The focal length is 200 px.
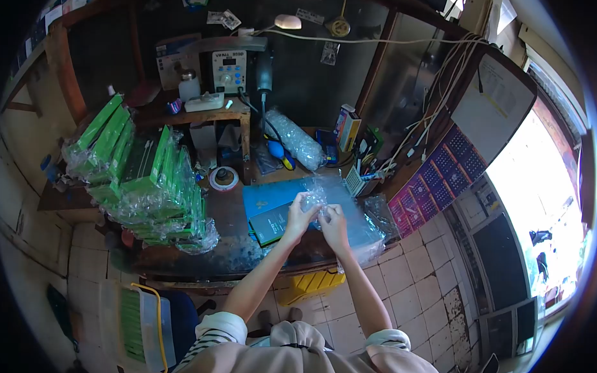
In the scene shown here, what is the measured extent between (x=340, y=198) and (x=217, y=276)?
0.484m

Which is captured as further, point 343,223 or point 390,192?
point 390,192

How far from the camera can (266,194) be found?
65.3 centimetres

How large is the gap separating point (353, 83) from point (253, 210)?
672 mm

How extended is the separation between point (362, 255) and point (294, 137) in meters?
0.453

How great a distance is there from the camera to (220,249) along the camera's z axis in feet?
1.709

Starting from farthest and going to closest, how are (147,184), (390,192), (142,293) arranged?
(390,192), (142,293), (147,184)

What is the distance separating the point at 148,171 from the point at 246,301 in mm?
315

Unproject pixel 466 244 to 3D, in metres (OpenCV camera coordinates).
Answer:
(1.786, 0.640, 1.455)

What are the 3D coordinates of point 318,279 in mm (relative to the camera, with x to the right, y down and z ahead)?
(94, 430, 835)

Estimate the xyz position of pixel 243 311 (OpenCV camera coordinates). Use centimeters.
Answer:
(-10.2, 23.8, 30.9)

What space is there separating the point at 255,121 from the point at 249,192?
32.9 cm

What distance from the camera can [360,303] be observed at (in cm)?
35.5

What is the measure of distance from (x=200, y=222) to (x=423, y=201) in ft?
2.160

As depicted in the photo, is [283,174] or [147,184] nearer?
[147,184]

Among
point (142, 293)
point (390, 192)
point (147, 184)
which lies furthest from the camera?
point (390, 192)

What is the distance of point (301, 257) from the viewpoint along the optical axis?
0.552m

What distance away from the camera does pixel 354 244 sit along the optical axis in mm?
601

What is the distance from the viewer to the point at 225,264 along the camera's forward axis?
49.4cm

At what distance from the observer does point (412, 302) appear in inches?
50.56

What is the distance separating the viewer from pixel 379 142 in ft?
2.195

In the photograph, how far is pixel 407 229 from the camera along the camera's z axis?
22.95 inches
